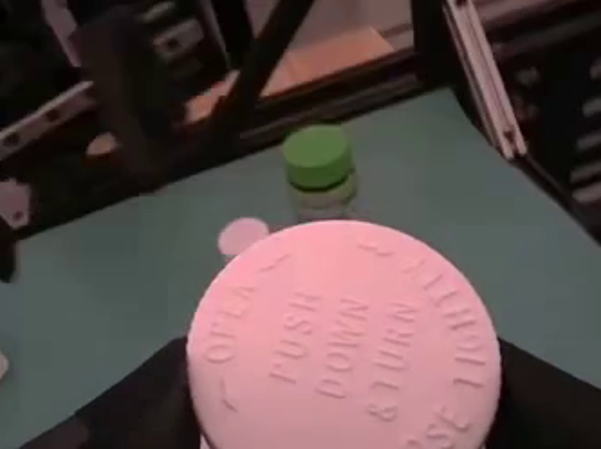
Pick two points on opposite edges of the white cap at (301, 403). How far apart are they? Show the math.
True span ≈ 4.3 cm
Endpoints: (194, 403), (497, 403)
Apparent span = 497 − 194 = 303 px
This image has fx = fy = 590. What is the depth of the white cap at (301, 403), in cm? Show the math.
Depth = focal length × true span ÷ apparent span = 590 × 4.3 ÷ 303 = 8.4 cm
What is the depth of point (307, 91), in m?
0.563
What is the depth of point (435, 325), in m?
0.087
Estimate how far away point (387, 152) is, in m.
0.491
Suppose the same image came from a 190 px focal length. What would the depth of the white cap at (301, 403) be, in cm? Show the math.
Depth = focal length × true span ÷ apparent span = 190 × 4.3 ÷ 303 = 2.7 cm
